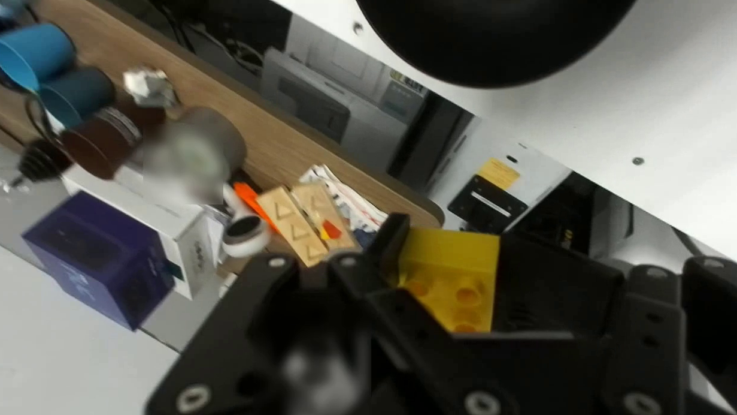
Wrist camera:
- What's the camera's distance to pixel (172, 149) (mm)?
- 690 mm.
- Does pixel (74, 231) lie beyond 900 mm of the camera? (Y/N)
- N.
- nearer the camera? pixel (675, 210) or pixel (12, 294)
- Pixel (675, 210).
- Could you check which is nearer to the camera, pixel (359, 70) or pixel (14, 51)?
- Pixel (14, 51).
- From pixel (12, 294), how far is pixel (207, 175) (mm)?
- 599 mm.
